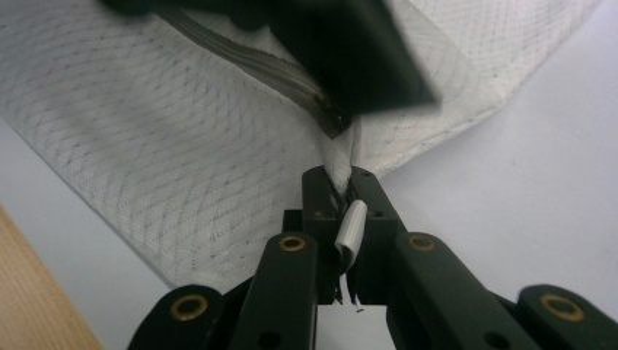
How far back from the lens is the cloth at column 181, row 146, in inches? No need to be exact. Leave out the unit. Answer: 6
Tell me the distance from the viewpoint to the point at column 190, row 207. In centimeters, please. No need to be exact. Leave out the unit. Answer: 13
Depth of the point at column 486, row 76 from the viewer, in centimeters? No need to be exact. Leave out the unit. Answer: 19
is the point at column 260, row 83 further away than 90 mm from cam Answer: yes
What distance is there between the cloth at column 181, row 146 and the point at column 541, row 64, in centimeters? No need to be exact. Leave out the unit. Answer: 22
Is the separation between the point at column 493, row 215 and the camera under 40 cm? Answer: yes
